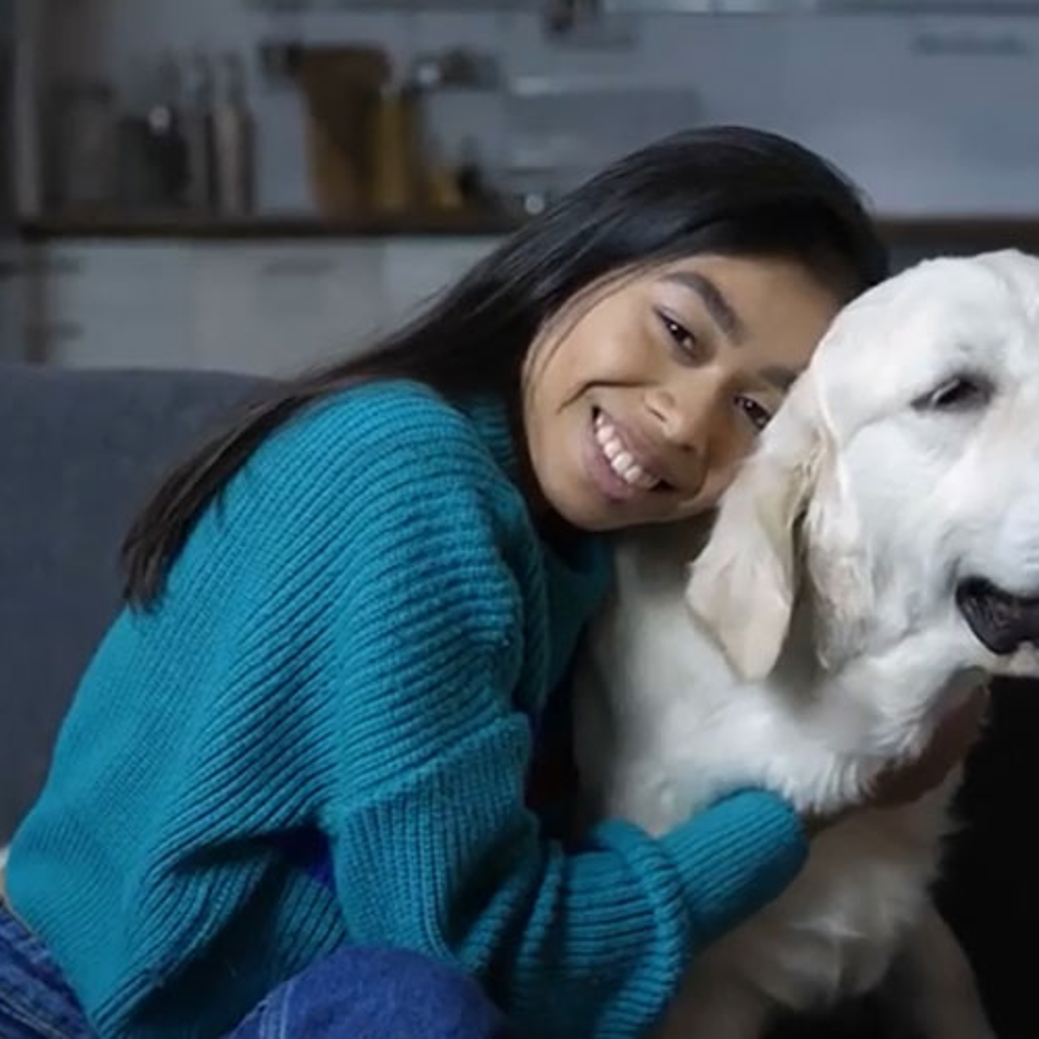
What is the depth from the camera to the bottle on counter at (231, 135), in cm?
470.3
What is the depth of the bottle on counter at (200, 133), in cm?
470.7
